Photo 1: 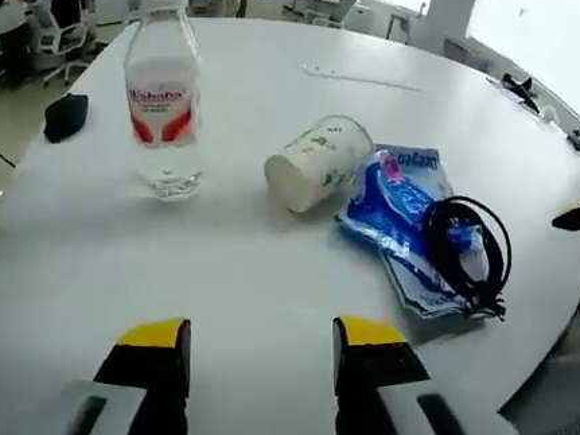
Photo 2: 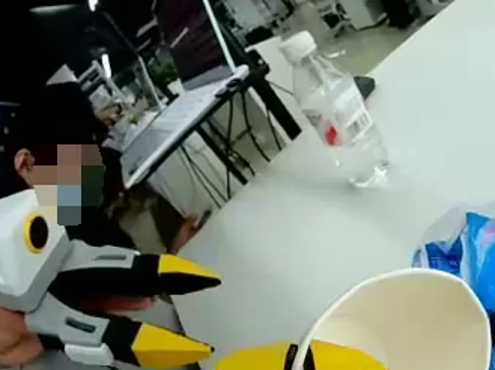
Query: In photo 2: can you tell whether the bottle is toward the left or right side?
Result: right
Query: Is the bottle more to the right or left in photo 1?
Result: left
